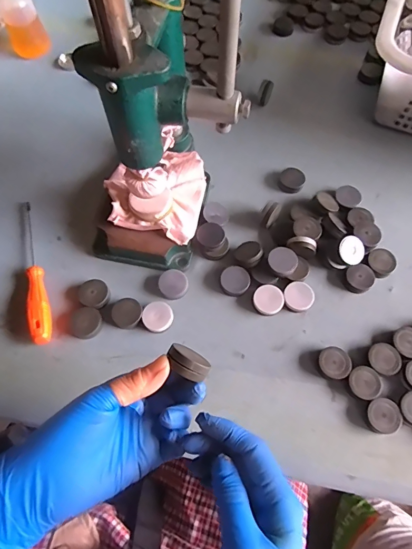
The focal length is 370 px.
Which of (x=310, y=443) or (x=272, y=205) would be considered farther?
(x=272, y=205)

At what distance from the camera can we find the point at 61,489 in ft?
0.776

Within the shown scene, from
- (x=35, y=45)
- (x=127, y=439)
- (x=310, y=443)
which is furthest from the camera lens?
(x=35, y=45)

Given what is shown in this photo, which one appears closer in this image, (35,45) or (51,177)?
(51,177)

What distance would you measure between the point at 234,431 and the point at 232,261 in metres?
0.223

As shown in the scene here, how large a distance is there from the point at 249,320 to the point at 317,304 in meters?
0.082

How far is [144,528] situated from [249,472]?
20.8cm

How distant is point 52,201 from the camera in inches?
19.19

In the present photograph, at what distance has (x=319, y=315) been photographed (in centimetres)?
42.2

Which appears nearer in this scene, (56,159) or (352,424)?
(352,424)

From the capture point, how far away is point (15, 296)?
1.402 feet

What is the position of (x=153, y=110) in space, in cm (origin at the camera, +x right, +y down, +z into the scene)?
(-4.4, -13.7, 31.4)

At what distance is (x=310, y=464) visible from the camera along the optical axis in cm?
35.8

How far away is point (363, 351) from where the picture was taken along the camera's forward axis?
0.406m

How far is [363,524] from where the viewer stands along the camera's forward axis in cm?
83.1

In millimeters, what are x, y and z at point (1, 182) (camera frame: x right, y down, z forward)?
(-270, -121, 494)

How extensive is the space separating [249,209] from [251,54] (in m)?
0.289

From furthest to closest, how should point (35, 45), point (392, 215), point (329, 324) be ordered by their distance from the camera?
point (35, 45) → point (392, 215) → point (329, 324)

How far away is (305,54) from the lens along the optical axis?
23.89 inches

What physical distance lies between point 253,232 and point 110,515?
13.76 inches

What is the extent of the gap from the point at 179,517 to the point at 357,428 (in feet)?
0.708

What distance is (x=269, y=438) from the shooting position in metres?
0.362

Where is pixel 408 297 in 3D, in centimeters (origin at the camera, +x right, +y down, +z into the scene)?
(23.3, 2.6, 43.0)
